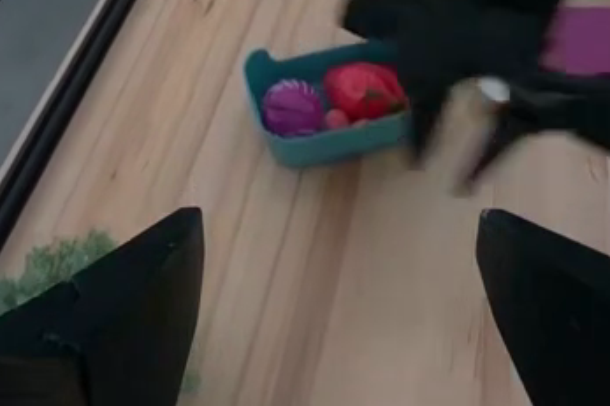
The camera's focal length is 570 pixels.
> Does the purple striped ball at (290, 104) have a width smaller than 3.4 centimetres? Return a boolean.
false
> what move in the camera's directions, left/right, up/down and forward/back, gets the purple striped ball at (290, 104) to where the teal tupperware at (329, 136) is? Use centimetres. Positive means right and up and forward.
(+3.0, -2.6, -2.6)
> where is the purple striped ball at (290, 104) relative to the larger red fruit at (364, 90) in camera left/right, up/down, forward/back terms? Use centimetres. Count right and up and forward as positive.
(-6.2, -1.2, -0.7)
